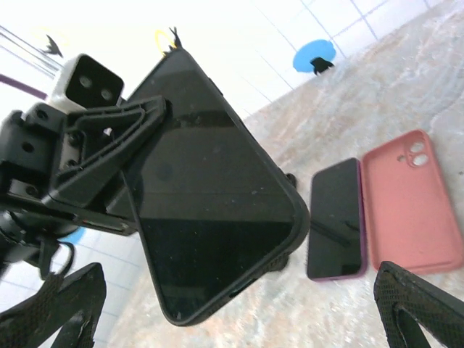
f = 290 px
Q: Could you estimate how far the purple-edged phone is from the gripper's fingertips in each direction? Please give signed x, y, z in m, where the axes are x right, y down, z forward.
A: (0.114, 0.015, 0.232)
